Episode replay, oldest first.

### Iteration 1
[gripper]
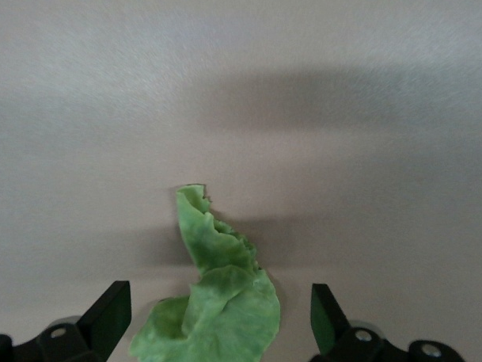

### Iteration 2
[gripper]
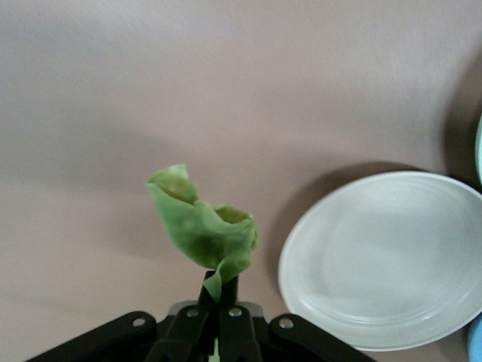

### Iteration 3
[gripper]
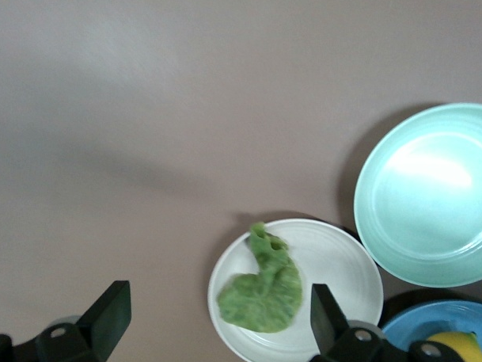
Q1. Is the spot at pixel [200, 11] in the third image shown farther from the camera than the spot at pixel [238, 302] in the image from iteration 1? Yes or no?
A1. yes

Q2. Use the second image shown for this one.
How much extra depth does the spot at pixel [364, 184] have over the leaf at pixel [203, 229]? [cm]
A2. 12.2 cm

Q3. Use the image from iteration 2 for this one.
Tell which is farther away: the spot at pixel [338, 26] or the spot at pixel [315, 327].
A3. the spot at pixel [338, 26]

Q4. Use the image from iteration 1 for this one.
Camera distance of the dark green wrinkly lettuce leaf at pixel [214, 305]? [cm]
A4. 18.4 cm

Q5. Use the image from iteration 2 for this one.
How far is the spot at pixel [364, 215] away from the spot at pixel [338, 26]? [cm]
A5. 15.9 cm

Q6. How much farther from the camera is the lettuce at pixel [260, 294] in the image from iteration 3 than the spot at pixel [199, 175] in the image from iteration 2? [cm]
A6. 7.3 cm

